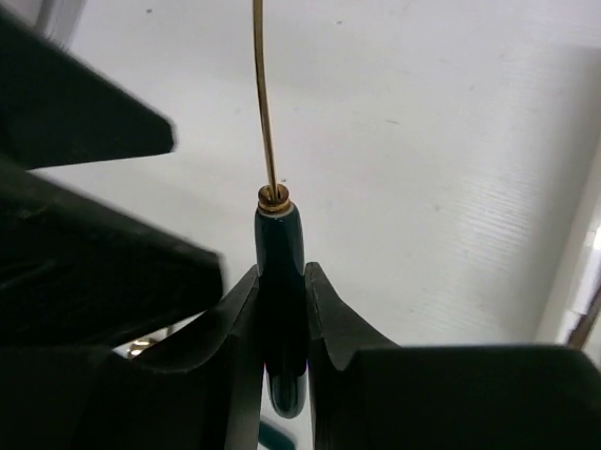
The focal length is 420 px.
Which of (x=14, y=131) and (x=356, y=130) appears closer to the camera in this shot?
(x=14, y=131)

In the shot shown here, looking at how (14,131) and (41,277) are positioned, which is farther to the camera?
(14,131)

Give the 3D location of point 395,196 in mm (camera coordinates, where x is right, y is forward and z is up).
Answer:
(78, 342, 24)

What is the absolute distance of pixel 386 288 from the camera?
33.8 cm

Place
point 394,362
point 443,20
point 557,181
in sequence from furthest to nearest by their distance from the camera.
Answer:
point 443,20
point 557,181
point 394,362

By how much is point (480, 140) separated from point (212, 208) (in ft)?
0.796

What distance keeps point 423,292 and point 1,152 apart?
0.284 meters

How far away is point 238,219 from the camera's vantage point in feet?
1.269

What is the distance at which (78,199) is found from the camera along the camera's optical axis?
76 millimetres

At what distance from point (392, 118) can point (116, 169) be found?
289 mm

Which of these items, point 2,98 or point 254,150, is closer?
point 2,98

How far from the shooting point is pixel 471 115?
328 mm

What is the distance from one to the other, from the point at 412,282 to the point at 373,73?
7.14 inches

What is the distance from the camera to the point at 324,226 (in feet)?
1.179

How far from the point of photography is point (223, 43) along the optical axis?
41.1cm

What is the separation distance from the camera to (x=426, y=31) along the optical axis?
0.346 meters

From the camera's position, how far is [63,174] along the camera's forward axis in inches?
18.28

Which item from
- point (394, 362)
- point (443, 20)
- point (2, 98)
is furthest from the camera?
point (443, 20)

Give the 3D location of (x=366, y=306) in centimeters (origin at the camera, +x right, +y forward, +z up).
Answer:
(5.4, 34.2, -6.7)

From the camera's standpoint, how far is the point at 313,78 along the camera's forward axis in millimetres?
375

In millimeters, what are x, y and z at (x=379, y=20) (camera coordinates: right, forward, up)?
(69, 360, 180)

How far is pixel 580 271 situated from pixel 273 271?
0.270m

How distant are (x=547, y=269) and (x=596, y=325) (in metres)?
0.047
